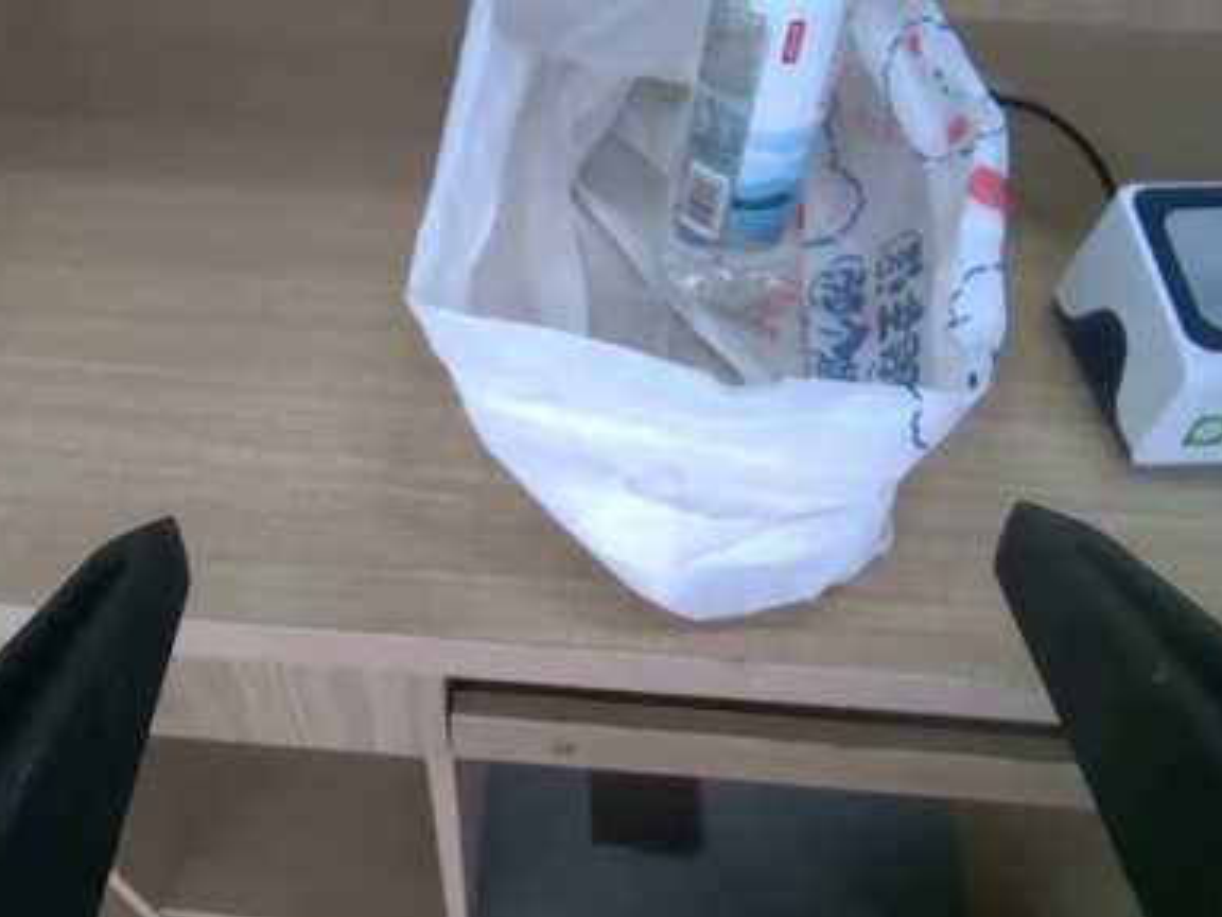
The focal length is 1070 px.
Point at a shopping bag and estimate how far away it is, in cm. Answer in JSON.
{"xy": [698, 479], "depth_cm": 36.8}
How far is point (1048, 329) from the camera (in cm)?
49.4
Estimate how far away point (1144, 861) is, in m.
0.101
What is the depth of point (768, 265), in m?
0.507
